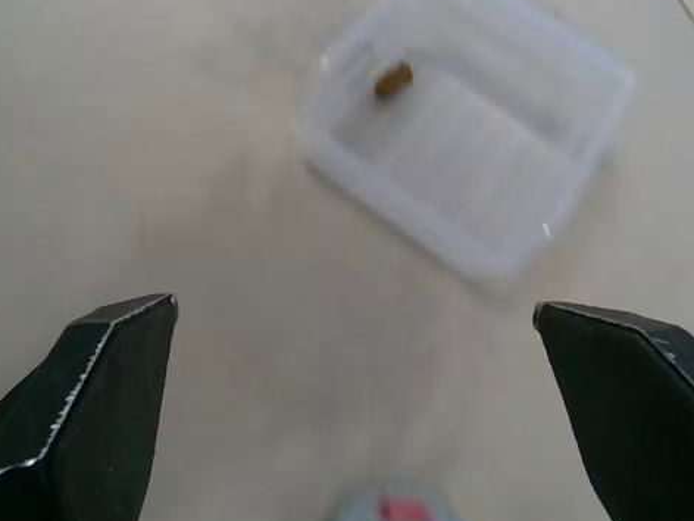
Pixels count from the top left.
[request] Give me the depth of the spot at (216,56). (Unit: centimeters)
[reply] 26.7 centimeters.
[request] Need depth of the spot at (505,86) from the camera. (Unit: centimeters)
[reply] 29.6 centimeters.
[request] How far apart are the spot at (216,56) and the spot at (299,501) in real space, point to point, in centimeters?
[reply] 19.6 centimeters.
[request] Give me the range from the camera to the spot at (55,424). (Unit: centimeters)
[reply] 5.9 centimeters.
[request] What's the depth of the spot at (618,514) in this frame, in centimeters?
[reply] 8.2 centimeters.
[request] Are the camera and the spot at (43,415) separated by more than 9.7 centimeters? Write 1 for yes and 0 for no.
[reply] 0
